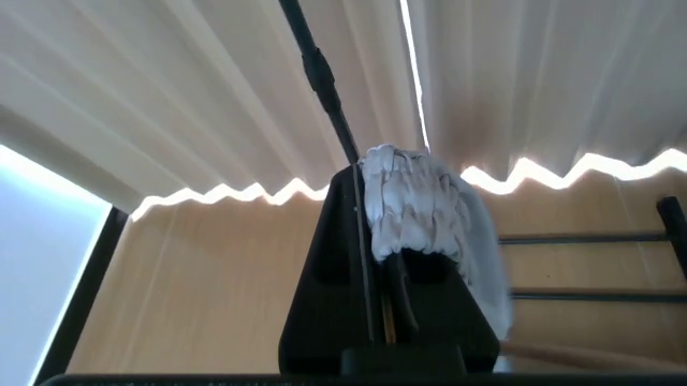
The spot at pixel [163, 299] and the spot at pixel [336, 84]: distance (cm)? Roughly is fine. 107
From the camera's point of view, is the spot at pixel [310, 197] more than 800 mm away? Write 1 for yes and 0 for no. 1
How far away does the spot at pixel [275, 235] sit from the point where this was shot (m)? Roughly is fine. 1.34
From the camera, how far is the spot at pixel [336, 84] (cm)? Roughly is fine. 89
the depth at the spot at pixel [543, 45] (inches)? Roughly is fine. 29
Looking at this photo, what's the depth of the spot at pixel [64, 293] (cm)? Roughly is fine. 135
